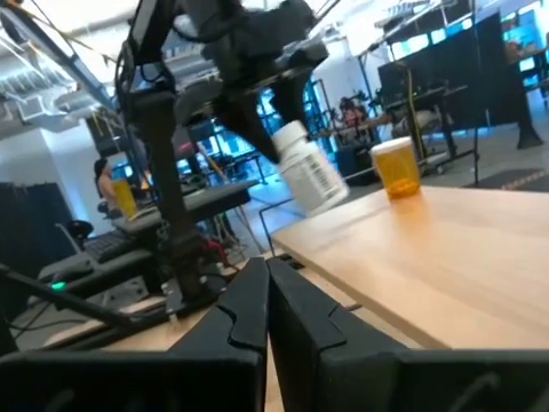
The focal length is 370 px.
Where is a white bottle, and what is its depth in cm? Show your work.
Location: (319, 189)
Edge pixels: (278, 130), (331, 206)
Size in the image = √((331 - 278)² + (206 - 130)²) = 93 px
Real size ≈ 9.5 cm
Depth = focal length · real size / size in the image = 370 · 9.5 / 93 = 37.8 cm
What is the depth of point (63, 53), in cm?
301.8
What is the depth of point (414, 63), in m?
4.090
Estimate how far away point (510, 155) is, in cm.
355.2
